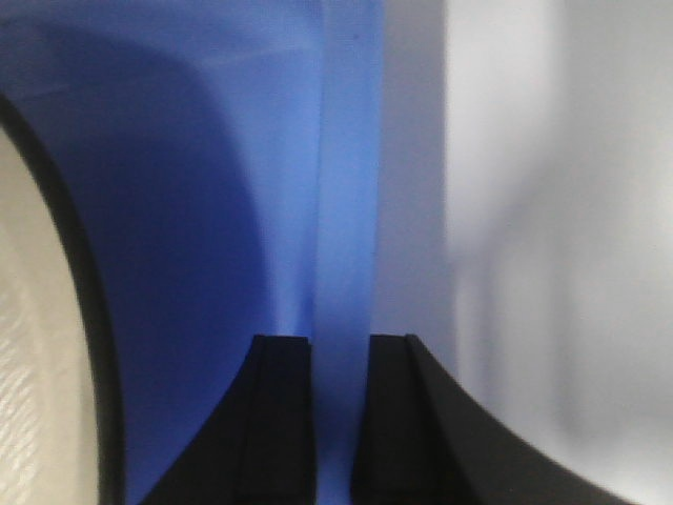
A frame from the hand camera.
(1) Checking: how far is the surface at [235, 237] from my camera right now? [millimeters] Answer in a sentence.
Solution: Along the camera's viewing axis, the surface at [235, 237] is 184 mm out.
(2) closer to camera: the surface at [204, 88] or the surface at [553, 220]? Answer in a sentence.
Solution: Of the surface at [204, 88] and the surface at [553, 220], nearest the camera position is the surface at [553, 220].
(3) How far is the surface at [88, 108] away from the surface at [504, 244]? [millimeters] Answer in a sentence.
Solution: As the crow flies, the surface at [88, 108] to the surface at [504, 244] is 162 mm.
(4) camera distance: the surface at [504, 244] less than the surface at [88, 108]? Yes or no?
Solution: Yes
